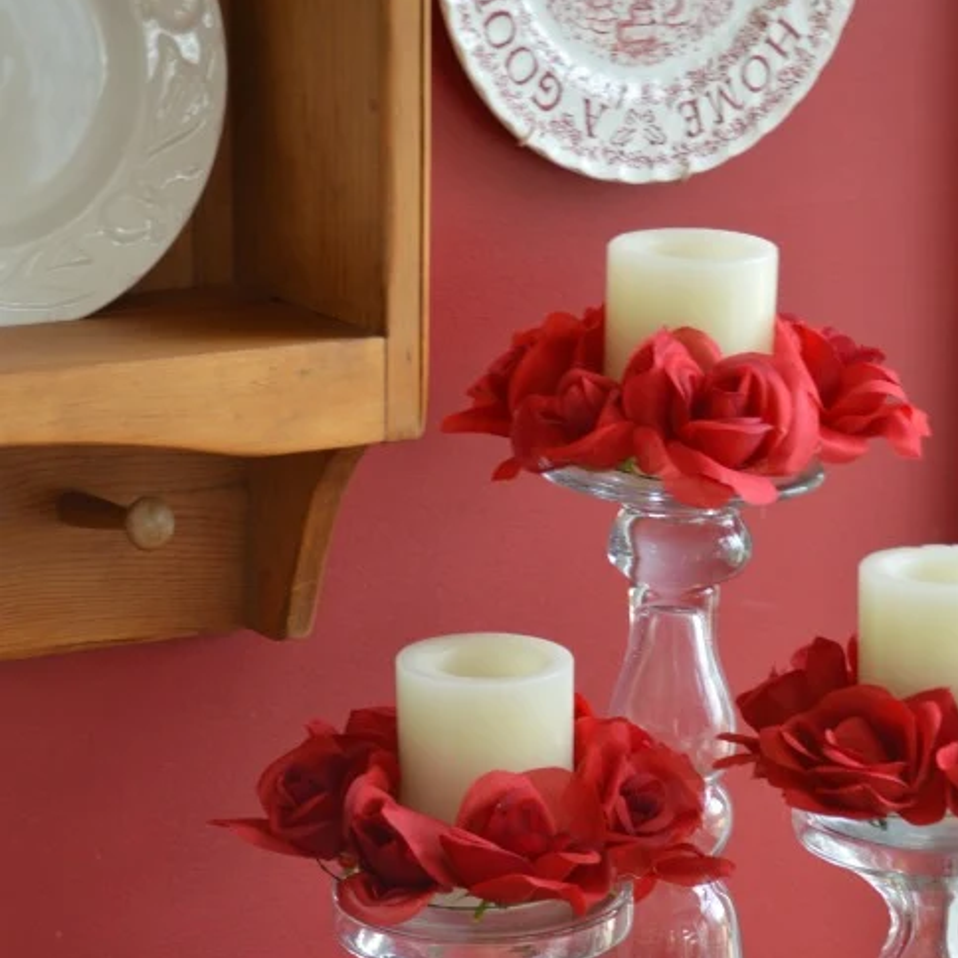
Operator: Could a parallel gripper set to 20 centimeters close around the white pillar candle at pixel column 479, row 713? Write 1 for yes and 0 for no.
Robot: 1
